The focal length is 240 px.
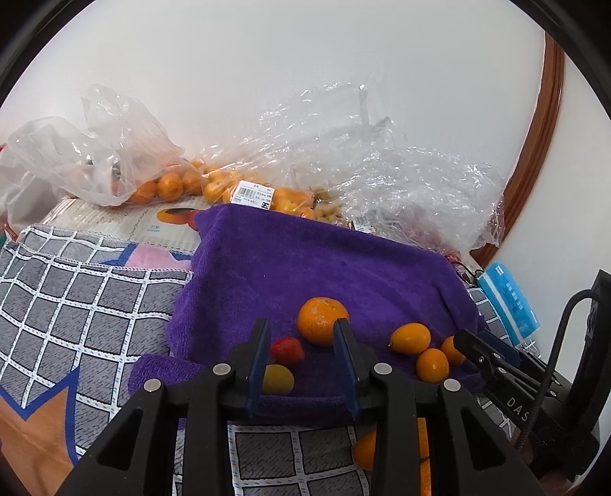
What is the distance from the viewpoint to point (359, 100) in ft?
0.780

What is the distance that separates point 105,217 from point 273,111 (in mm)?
256

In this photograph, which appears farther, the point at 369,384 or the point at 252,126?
the point at 252,126

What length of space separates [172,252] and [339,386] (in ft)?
0.654

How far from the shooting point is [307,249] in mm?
273

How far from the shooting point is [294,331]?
7.38 inches

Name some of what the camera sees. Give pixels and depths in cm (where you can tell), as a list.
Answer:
- small yellow-green fruit (278, 378): 13.4 cm
- purple towel (306, 263): 26.0 cm
- checked cloth (76, 305)
- round orange (323, 321): 17.1 cm
- small red fruit (287, 351): 15.0 cm

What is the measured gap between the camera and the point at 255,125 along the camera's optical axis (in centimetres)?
27.1

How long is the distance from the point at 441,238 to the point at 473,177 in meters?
0.138

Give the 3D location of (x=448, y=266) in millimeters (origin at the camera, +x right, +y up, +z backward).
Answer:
(226, -2, -310)

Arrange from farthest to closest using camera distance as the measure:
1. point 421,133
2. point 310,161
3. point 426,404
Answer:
point 421,133 > point 310,161 > point 426,404

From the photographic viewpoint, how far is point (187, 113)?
0.289 metres

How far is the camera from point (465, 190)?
229 mm

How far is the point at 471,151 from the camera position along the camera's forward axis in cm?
38.2

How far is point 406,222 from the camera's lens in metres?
0.319

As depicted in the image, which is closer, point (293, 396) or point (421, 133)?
point (293, 396)

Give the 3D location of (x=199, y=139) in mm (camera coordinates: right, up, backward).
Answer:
(-168, 206, -319)

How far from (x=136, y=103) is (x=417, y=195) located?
0.376 metres
